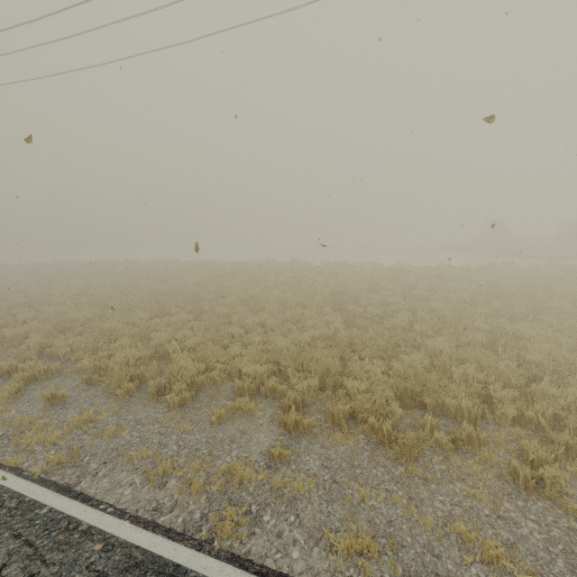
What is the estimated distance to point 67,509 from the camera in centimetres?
370

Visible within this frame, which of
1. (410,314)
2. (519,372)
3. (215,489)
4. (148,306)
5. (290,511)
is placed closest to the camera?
(290,511)

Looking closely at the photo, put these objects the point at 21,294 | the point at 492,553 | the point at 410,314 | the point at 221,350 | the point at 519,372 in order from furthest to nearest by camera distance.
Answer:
1. the point at 21,294
2. the point at 410,314
3. the point at 221,350
4. the point at 519,372
5. the point at 492,553

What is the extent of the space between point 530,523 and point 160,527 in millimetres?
4426

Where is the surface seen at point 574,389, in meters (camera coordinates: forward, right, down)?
(5.11, 5.07, 1.78)

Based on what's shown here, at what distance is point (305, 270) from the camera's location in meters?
18.7

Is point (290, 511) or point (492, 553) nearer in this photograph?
point (492, 553)

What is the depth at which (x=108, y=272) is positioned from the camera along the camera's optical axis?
22953mm

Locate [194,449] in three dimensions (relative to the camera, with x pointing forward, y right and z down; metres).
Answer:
(4.79, -1.57, 2.67)

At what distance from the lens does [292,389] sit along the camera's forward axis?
21.2 ft

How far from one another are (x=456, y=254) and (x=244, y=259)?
2049 cm

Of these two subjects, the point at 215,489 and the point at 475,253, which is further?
the point at 475,253

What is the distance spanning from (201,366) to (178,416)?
1438 mm

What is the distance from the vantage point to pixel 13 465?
179 inches

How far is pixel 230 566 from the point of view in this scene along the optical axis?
118 inches

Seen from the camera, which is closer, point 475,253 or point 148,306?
point 148,306

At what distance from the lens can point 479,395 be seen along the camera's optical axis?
5.96 m

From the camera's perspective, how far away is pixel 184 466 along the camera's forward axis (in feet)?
14.6

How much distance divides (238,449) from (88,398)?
394cm

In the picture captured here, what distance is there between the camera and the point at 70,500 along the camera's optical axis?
3826 millimetres

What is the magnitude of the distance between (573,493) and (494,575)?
1828mm
